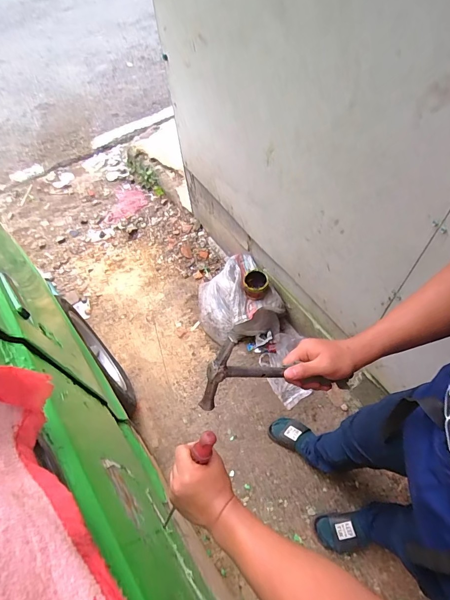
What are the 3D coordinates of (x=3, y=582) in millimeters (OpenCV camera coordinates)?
(-134, 172, 198)

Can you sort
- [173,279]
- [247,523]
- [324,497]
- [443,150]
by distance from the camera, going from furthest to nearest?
[173,279] > [324,497] > [443,150] > [247,523]

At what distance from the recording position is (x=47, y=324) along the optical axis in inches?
54.60

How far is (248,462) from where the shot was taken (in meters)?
1.15

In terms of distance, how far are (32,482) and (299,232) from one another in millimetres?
918

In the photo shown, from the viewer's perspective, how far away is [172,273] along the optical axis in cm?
172.9

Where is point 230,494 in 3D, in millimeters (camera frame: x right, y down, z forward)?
(8, 256, 416)

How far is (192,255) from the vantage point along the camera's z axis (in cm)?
176.8

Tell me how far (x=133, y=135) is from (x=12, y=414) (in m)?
2.40

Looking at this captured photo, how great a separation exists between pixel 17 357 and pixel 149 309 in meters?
1.16

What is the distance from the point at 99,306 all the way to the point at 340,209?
1266 mm

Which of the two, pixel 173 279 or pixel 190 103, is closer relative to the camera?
pixel 190 103

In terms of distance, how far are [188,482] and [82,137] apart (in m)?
2.58

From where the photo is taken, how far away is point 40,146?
237.0 centimetres

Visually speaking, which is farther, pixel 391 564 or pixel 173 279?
pixel 173 279

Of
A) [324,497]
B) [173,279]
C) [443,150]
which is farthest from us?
[173,279]

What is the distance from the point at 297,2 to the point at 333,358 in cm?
76.5

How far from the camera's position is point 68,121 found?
2.46 metres

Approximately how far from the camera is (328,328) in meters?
1.16

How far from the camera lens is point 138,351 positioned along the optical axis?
1482 mm

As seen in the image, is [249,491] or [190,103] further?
[190,103]

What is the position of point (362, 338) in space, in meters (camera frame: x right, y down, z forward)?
(0.200, 0.058, 0.462)

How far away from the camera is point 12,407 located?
325mm
